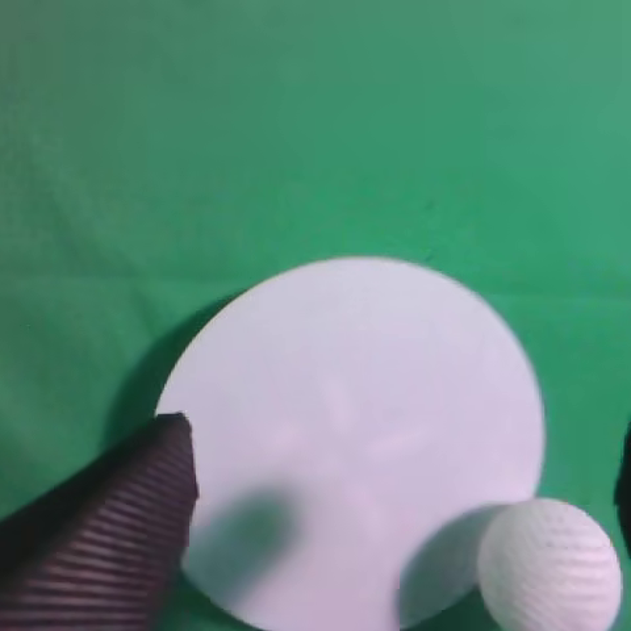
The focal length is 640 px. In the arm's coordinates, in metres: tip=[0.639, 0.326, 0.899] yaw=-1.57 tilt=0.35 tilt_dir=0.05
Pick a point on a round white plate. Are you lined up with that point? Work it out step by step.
Round white plate: at (354, 434)
Where the gripper would land: (412, 392)
Error right in the image ~ -0.017 m
Error up in the image ~ -0.013 m
Image right, in the arm's axes = (cos(yaw), sin(yaw)) = (cos(-1.57), sin(-1.57)) = (0.001, -1.000)
Image up, in the arm's axes = (-sin(yaw), cos(yaw)) = (1.000, 0.001)
Move = error right * image right + error up * image up = -0.017 * (0.001, -1.000) + (-0.013) * (1.000, 0.001) = (-0.013, 0.017) m
Goal = tip + move = (0.639, 0.326) + (-0.013, 0.017) = (0.626, 0.343) m
Length of the move = sqrt((-0.013)**2 + 0.017**2) = 0.021 m
Lined up (within 0.02 m)? 0.021 >= 0.02, so no
